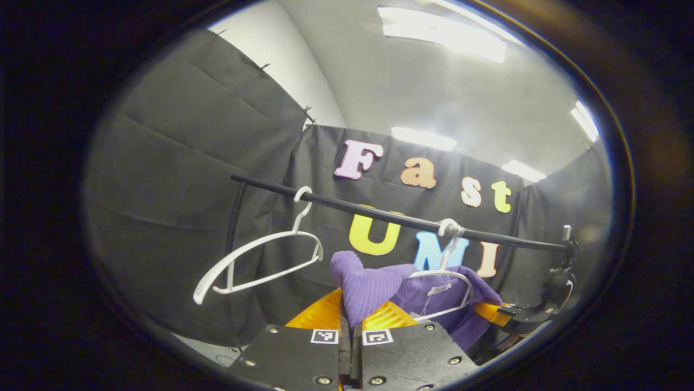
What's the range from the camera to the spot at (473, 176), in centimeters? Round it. The camera is 108 centimeters from the spot at (473, 176).
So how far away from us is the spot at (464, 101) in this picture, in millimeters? Estimated at 1813 millimeters.
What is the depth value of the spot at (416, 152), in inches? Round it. About 48 inches.
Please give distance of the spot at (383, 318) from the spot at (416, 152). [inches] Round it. roughly 53 inches
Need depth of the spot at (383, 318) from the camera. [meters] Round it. About 0.08 meters.
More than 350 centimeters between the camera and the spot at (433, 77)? No
